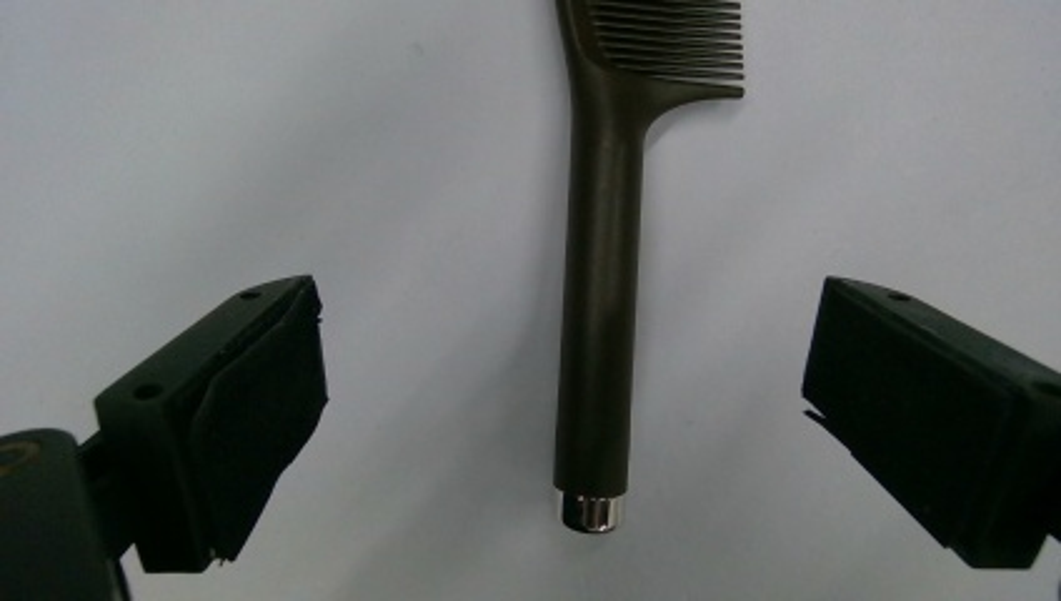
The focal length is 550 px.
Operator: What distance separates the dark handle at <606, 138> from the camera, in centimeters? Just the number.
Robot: 13.5
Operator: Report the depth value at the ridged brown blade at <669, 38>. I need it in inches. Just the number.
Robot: 5.5
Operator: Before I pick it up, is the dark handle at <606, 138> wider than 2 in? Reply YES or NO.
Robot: NO
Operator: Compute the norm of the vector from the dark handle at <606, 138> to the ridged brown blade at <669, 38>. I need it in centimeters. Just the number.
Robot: 3.3
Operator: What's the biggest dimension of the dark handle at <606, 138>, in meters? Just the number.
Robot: 0.094
